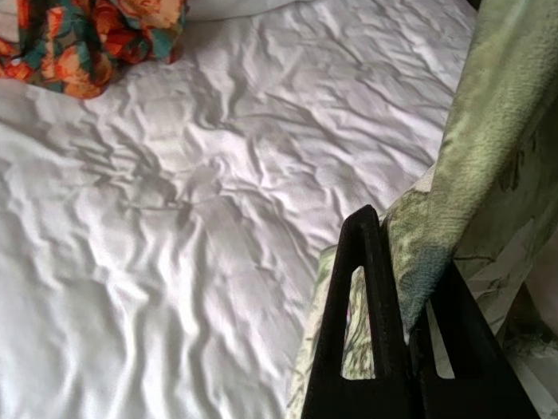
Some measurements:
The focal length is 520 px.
> The spot at pixel x=195, y=161 or the spot at pixel x=218, y=327: which one is farther away from the camera?
A. the spot at pixel x=218, y=327 B. the spot at pixel x=195, y=161
B
> The spot at pixel x=171, y=201 is less than 1m from camera, true?
A. No B. Yes
B
> nearer the camera? the spot at pixel x=35, y=145 or the spot at pixel x=223, y=326
A. the spot at pixel x=223, y=326 B. the spot at pixel x=35, y=145
A
> Looking at this photo, what's the depth of the spot at pixel x=121, y=165?
A. 0.445m B. 0.730m C. 0.271m D. 1.197m
B
> What depth would a depth sensor at the camera report for the spot at pixel x=267, y=415?
A. 1.163m B. 0.536m
B
